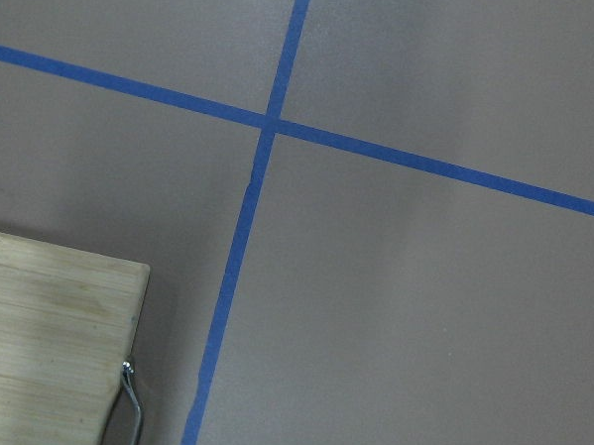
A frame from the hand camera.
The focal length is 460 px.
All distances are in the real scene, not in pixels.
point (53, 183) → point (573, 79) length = 38.5 centimetres
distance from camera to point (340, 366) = 32.4 centimetres
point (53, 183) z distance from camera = 31.1 centimetres
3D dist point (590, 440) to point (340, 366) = 19.6 centimetres
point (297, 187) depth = 32.5 centimetres
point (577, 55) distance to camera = 34.6 centimetres
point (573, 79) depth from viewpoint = 34.5 centimetres
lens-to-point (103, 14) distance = 31.7 centimetres
